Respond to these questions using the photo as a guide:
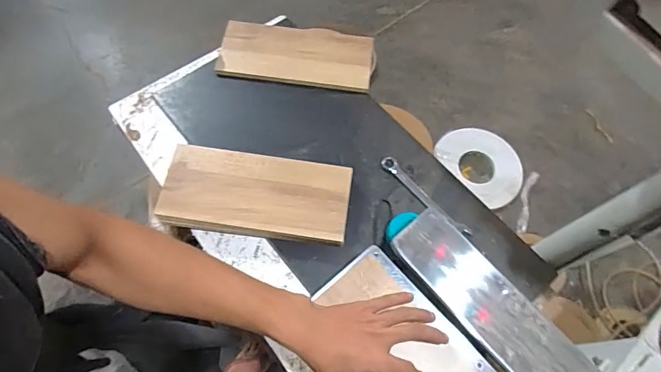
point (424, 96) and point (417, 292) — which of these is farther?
point (424, 96)

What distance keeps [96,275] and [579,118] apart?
2.040 metres

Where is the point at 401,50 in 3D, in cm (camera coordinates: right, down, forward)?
(32.2, -61.0, 187.4)

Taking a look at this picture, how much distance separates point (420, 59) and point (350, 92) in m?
1.200

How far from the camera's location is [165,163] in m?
0.748

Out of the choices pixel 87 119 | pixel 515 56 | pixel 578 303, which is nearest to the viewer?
pixel 578 303

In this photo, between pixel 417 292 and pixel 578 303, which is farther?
pixel 578 303

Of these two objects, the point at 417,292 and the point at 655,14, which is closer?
the point at 655,14

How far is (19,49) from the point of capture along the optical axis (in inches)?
73.72

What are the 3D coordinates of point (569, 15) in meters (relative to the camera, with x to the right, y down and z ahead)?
(1.123, -0.804, 1.958)

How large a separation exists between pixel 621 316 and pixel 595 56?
1155 millimetres

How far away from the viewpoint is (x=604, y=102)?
182.3cm

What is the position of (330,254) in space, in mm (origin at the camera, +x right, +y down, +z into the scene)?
(0, 109, 664)

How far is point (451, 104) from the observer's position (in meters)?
1.854

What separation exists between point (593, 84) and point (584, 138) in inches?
10.04

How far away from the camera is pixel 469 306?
553 mm

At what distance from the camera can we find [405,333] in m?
0.492

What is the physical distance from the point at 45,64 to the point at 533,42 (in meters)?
2.239

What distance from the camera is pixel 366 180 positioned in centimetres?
71.8

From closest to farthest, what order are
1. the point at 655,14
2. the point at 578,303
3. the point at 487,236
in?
the point at 655,14
the point at 487,236
the point at 578,303

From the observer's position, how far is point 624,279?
147.7cm

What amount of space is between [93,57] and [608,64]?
2.264 meters

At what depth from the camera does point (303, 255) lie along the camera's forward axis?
0.675 meters
